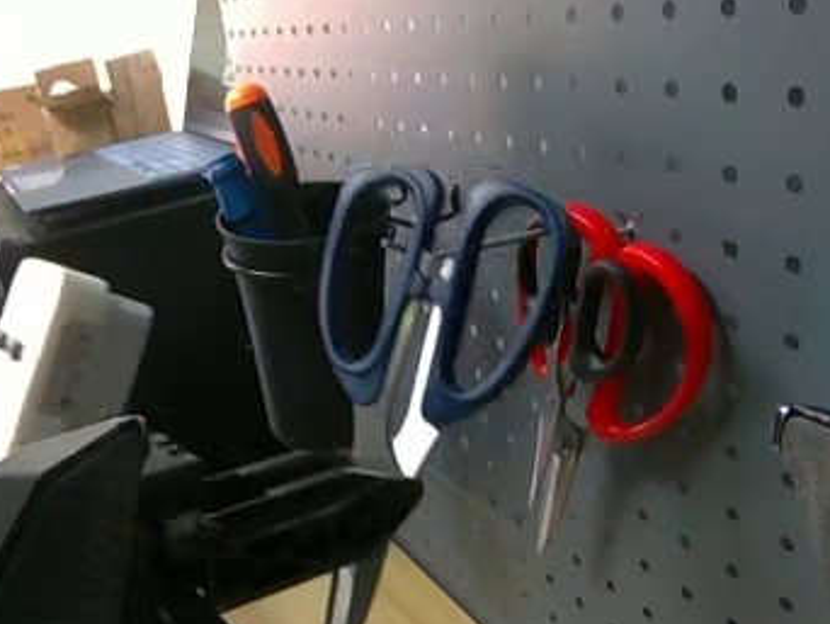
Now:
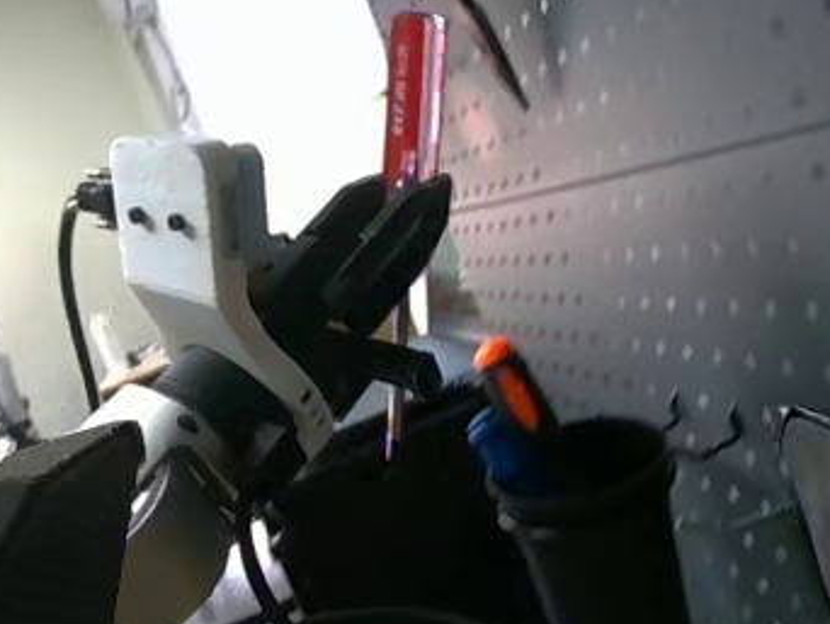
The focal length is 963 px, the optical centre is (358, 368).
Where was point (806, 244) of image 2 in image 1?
[548, 12]
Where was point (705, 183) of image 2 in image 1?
out of view
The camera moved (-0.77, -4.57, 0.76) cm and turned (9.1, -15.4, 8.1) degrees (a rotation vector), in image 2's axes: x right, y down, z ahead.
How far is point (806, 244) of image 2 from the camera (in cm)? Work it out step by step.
In image 1: (548, 12)
Lens distortion: small
Without the rotation = (548, 12) rotated by (-9.1, 15.4, -8.1) degrees = (776, 113)
Disparity in y = 113 − 244 = -131 px
Pixels from centre = 113 − 368 = -255 px
Depth = (focal length × move down − pixels from centre × move ahead) ÷ disparity = (963 × (-4.57) − (-255) × 0.76) ÷ (-131) = (-4400.91 − (-193.8)) ÷ (-131) = -4207.11 ÷ (-131) = 32.1 cm
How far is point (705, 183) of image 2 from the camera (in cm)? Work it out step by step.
In image 1: out of view, so can't triangulate
Depth ≈ 36.5 cm
